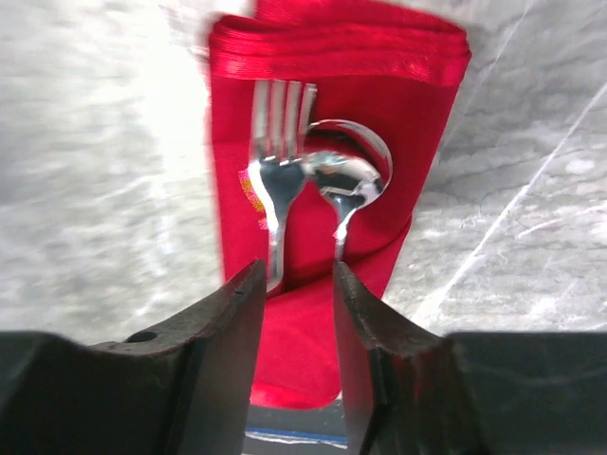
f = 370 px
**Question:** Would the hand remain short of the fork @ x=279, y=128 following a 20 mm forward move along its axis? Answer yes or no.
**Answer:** yes

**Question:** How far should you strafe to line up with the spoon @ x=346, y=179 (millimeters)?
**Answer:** right by 19

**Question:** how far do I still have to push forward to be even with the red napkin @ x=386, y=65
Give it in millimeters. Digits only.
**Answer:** 39

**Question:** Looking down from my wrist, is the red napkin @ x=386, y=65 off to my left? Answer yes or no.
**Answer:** no

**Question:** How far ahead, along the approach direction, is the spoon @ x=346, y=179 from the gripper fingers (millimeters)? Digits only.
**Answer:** 26

